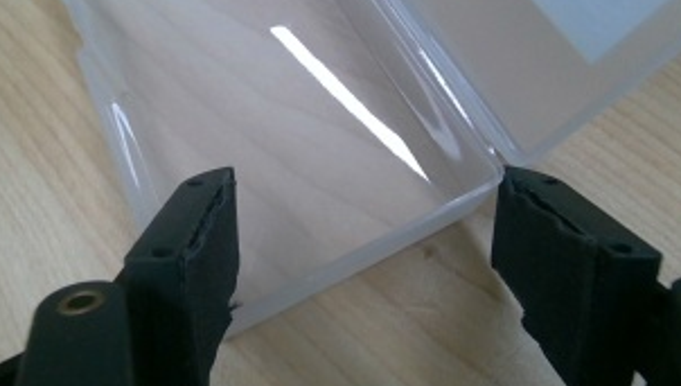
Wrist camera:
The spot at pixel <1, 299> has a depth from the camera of 4.4 inches.
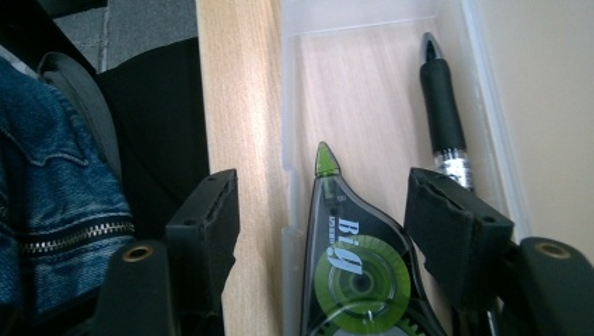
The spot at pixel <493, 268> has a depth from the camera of 2.6 inches.
